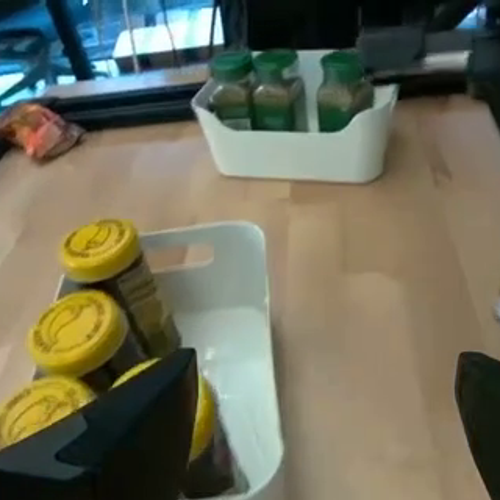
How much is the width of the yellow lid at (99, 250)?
4.7cm

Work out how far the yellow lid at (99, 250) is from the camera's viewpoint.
29.7cm

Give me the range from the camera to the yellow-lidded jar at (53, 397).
22.5cm

